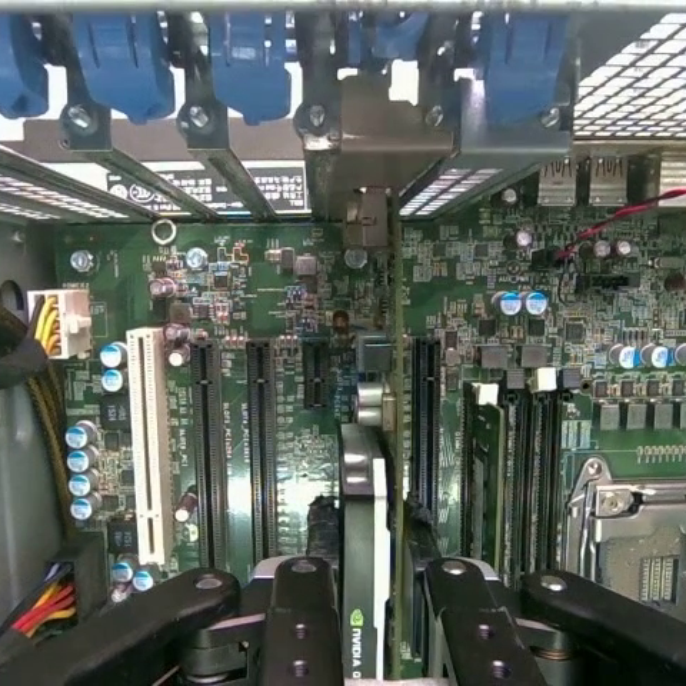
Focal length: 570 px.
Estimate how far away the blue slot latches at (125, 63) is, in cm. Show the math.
Actual span ≈ 1.2 cm
Opposite edges: (84, 73), (166, 55)
Span in the image = √((166 − 84)² + (73 − 55)²) = 84 px
Distance from the camera = focal length × actual span ÷ span in the image = 570 × 1.2 ÷ 84 = 8.1 cm
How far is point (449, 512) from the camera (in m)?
0.22
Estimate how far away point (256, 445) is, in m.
0.21
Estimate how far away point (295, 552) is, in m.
0.22
